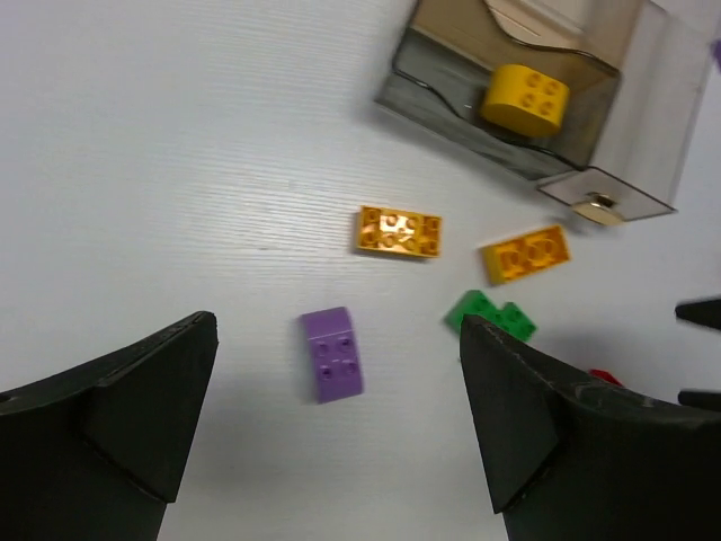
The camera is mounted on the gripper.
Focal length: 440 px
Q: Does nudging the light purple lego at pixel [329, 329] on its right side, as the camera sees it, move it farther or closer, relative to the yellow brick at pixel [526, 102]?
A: farther
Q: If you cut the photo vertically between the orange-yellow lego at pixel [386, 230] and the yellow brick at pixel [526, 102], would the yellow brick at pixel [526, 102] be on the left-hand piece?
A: no
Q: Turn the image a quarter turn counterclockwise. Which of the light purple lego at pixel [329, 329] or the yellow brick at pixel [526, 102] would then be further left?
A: the yellow brick
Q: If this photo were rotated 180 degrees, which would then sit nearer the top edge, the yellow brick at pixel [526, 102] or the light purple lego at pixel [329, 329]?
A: the light purple lego
